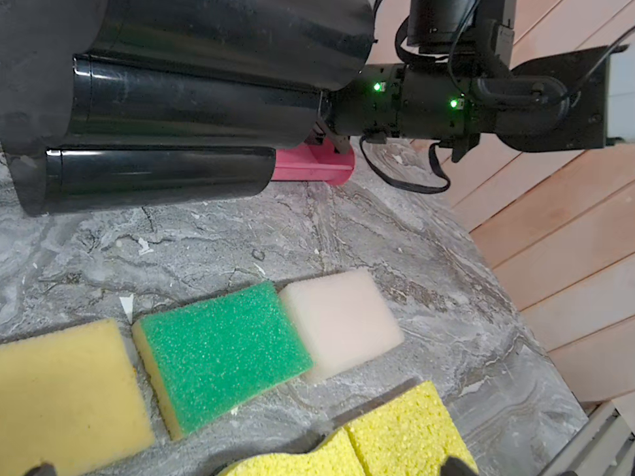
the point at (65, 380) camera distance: 20.7 cm
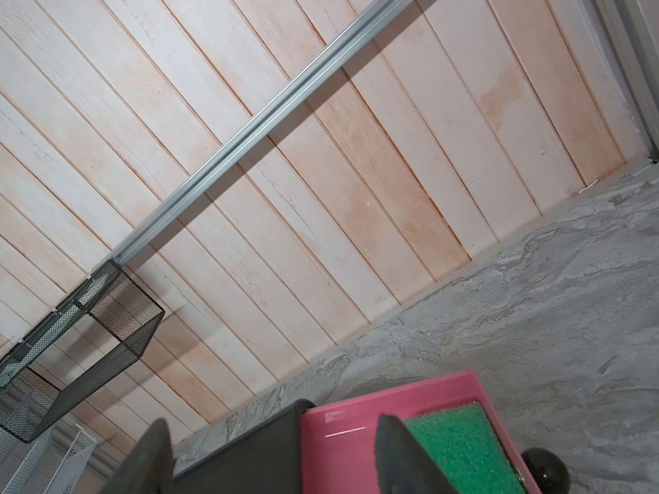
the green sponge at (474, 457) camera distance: 30.7 cm
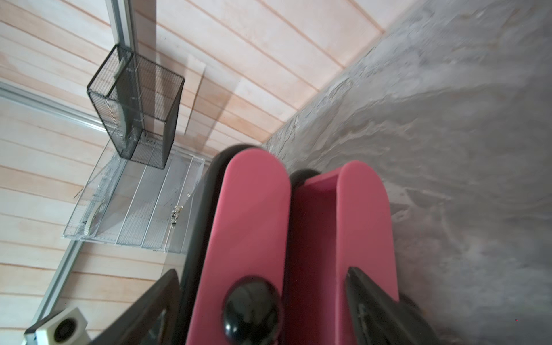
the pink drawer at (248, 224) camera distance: 12.0 cm
